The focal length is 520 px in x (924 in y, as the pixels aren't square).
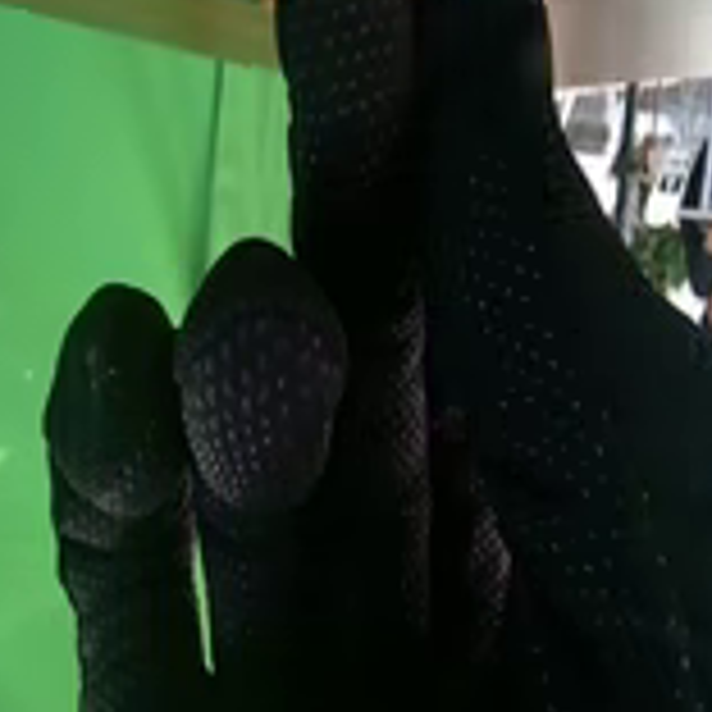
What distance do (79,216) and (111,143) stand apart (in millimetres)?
105

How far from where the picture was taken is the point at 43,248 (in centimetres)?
96.6

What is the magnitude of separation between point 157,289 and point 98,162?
7.53 inches

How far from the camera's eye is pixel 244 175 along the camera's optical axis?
4.077 ft

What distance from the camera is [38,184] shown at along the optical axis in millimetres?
948

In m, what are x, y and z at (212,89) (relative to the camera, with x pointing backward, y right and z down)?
(-1.154, -0.327, -0.340)

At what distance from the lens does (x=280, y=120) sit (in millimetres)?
1303

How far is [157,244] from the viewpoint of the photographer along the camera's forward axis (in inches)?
43.43

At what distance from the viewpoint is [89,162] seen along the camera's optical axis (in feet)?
3.272

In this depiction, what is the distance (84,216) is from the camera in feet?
3.295

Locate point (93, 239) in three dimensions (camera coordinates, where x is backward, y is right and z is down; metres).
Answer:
(-1.020, -0.535, -0.133)

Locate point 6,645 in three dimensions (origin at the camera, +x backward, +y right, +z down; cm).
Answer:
(-101.9, -72.4, 33.8)

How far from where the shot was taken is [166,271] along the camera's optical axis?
44.24 inches

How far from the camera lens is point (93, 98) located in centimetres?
98.9
